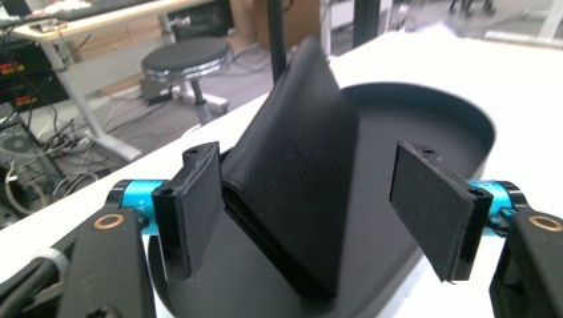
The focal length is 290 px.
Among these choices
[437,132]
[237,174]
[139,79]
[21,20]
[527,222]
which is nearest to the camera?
[527,222]

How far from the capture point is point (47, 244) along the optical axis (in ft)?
0.718

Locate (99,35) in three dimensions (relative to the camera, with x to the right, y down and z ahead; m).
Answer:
(-1.005, -0.683, 1.574)

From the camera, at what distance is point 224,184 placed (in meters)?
0.120

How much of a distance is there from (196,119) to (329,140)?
158.6cm

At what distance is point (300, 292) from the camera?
0.164 metres

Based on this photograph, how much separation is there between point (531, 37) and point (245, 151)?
2.754 metres

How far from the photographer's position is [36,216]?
0.253 meters

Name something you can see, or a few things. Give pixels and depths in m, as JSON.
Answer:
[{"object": "black wallet", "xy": [297, 165], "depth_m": 0.162}]

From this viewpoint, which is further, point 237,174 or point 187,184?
point 237,174

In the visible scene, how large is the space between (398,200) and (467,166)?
0.509 feet

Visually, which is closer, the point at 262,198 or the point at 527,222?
the point at 527,222

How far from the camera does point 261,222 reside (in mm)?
130

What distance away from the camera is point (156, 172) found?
0.963 ft

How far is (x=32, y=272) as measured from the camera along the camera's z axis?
5.9 cm

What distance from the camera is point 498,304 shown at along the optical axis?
0.229 feet

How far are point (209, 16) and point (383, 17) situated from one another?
1.462 m

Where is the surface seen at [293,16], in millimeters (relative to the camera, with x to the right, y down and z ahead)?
(93, -1093, 2201)
